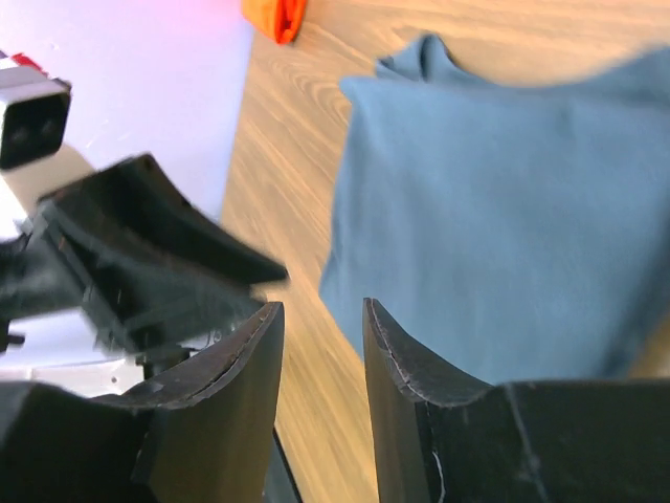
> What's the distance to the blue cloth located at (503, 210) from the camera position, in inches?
Approximately 9.1 inches
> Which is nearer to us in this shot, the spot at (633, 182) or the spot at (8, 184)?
The spot at (633, 182)
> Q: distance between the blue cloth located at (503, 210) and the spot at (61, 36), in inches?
Approximately 25.1 inches
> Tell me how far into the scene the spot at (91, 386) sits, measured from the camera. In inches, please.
Approximately 20.6 inches
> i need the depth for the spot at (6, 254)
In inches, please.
Approximately 9.5 inches
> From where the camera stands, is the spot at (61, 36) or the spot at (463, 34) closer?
The spot at (463, 34)
